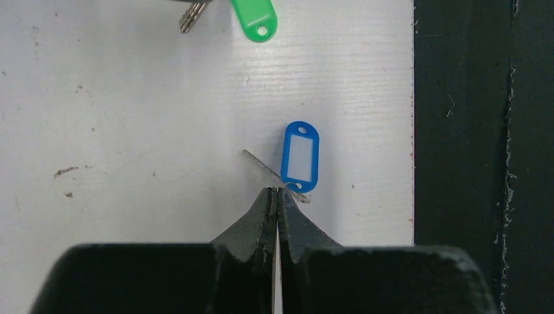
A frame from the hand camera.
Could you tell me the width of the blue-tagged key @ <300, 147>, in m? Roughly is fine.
0.02
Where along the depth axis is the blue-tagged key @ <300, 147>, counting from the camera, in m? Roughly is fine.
0.17
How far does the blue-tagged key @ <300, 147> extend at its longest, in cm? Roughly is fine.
4
